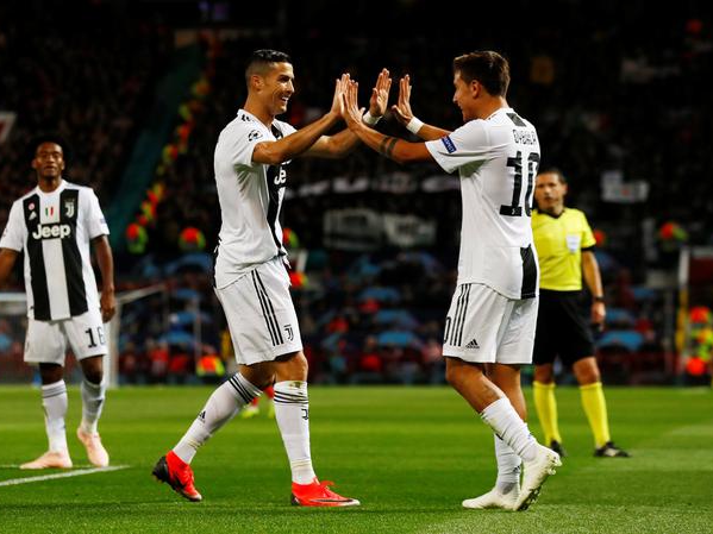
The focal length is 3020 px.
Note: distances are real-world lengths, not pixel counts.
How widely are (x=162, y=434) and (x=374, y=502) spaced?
44.4 ft

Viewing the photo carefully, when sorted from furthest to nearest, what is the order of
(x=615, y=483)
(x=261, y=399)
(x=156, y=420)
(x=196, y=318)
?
(x=196, y=318)
(x=261, y=399)
(x=156, y=420)
(x=615, y=483)

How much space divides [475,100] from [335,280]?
172ft

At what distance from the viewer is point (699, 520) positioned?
1504 centimetres

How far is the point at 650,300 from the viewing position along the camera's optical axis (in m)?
65.0

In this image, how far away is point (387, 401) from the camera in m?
47.5

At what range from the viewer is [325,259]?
230ft

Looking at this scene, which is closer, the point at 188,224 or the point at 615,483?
the point at 615,483

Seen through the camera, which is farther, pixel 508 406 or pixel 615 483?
pixel 615 483

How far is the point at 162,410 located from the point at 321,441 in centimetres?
1229

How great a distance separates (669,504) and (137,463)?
22.5 feet

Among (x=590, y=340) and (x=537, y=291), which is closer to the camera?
(x=537, y=291)

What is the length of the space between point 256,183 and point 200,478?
4069 mm

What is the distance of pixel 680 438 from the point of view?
29.7 m

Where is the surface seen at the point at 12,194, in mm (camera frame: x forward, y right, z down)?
(75603, -8616, -1819)

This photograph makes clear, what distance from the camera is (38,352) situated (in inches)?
851

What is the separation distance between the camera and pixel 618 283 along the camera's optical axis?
215ft

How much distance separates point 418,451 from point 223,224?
9412mm

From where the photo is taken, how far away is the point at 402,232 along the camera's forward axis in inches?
2810

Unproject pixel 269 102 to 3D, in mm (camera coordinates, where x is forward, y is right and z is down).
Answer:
(16905, -487, -920)

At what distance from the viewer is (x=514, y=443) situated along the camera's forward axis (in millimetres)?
15549

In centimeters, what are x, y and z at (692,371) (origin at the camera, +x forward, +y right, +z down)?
(6142, 683, 213)

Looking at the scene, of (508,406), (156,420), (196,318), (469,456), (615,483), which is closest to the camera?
(508,406)
